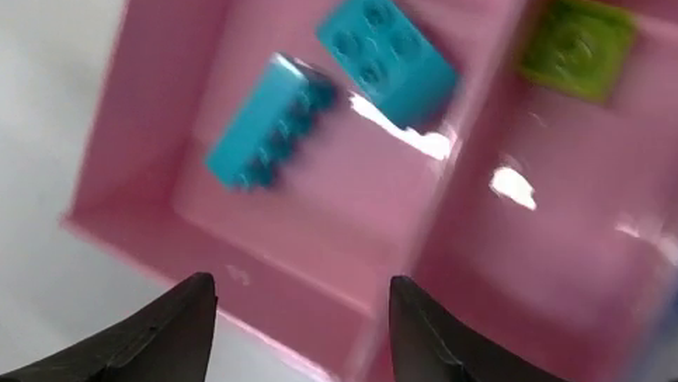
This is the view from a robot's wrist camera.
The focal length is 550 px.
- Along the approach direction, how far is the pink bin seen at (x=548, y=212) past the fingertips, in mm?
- About 66mm
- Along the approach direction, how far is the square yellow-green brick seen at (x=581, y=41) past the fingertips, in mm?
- About 101mm
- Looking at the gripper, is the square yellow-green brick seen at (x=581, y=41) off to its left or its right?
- Right
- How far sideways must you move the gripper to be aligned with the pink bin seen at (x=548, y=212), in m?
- Right 0.098m
